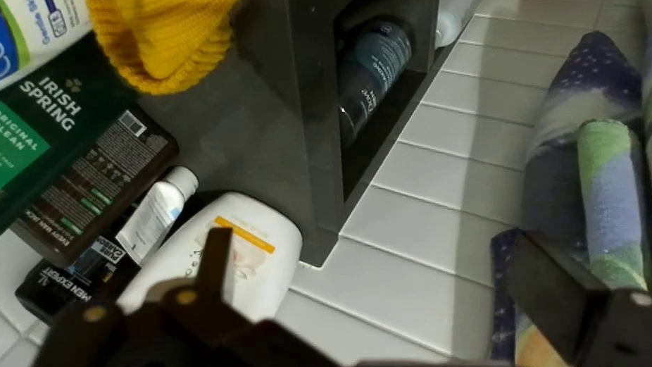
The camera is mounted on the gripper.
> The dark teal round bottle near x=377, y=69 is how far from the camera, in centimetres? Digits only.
56.5
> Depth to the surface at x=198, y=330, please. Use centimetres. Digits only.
10.0
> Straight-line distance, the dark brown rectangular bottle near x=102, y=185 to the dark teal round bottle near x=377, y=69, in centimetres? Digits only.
31.4
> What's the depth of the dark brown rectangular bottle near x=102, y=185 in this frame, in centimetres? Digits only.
38.6
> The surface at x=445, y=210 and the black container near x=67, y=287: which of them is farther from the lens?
surface at x=445, y=210
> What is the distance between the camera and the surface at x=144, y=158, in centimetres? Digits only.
41.6
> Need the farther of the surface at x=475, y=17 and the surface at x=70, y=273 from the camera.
surface at x=475, y=17
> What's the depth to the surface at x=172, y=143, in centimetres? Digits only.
43.9
